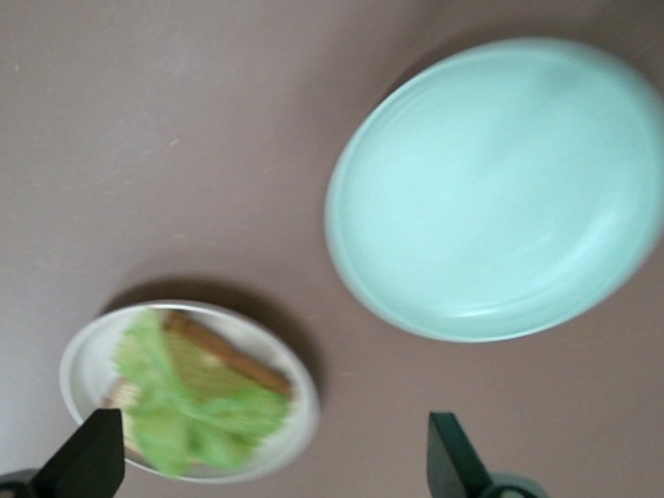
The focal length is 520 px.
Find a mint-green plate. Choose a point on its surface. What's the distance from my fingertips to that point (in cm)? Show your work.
Where the fingertips would meet: pixel (281, 423), depth ~ 16.4 cm
Mint-green plate: pixel (502, 192), depth ~ 32.9 cm
Ahead = object depth - fingertip depth = 32.9 - 16.4 = 16.5 cm
Right of the fingertips ~ 12.9 cm
Down from the fingertips ~ -8.6 cm
Total distance = sqrt(ahead**2 + right**2 + down**2) = sqrt(16.5**2 + 12.9**2 + (-8.6)**2) = 22.6 cm
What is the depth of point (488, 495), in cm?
10.6
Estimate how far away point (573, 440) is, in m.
0.449
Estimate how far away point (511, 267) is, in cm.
35.6
